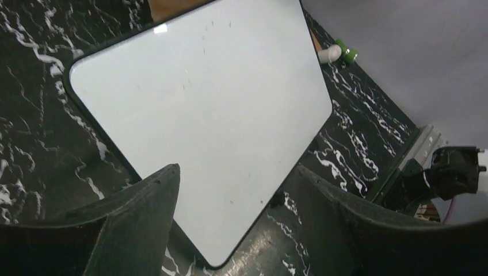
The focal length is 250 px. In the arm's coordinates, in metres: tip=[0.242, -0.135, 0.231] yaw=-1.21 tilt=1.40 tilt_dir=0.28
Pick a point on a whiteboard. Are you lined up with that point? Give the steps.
Whiteboard: at (202, 94)
Spot straight below the gripper: (165, 230)
Offset right in the picture ≈ 0.002 m
Offset up in the picture ≈ 0.141 m
Picture right, in the arm's axes = (cos(yaw), sin(yaw)) = (cos(-1.21), sin(-1.21)) = (0.353, -0.936)
Picture up, in the arm's axes = (-sin(yaw), cos(yaw)) = (0.936, 0.353)
Move = offset right * picture right + offset up * picture up = 0.002 * (0.353, -0.936) + 0.141 * (0.936, 0.353) = (0.133, 0.048) m
Goal = tip + move = (0.242, -0.135) + (0.133, 0.048) = (0.375, -0.087) m
Distance to move = sqrt(0.133^2 + 0.048^2) = 0.141 m
Lined up (within 0.02 m)? 0.141 >= 0.02, so no
